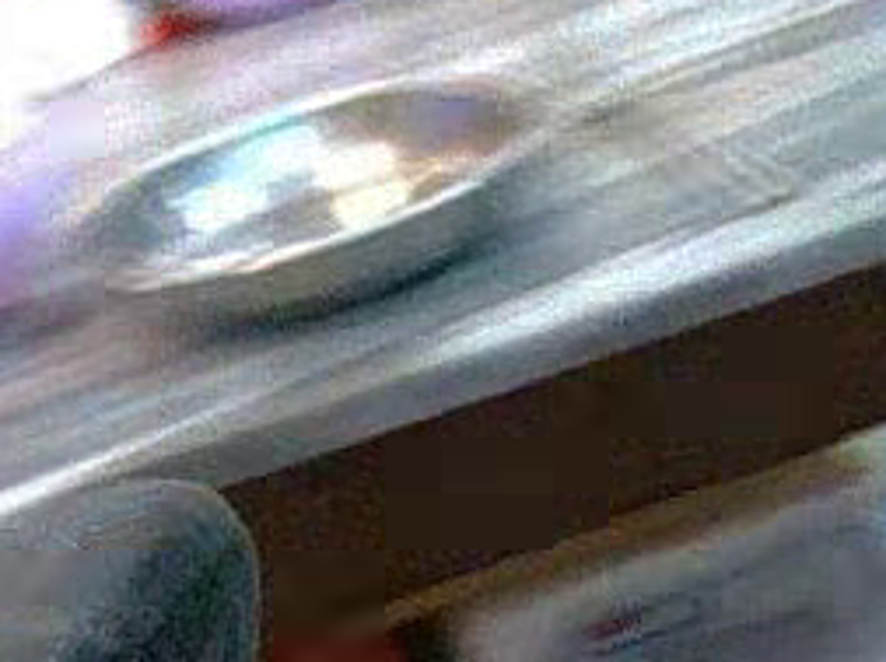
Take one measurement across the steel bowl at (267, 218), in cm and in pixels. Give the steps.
Real size ≈ 14.7 cm
Endpoints: (111, 265), (538, 139)
Apparent size = √((538 - 111)² + (265 - 139)²) = 445 px
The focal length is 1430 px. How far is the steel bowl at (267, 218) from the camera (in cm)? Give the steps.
Depth = focal length × real size / apparent size = 1430 × 14.7 / 445 = 47.2 cm
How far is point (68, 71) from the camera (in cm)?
81.5
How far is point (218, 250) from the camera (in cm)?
49.7
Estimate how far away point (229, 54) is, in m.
0.79
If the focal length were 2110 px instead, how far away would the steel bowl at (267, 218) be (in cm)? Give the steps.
Depth = focal length × real size / apparent size = 2110 × 14.7 / 445 = 69.7 cm
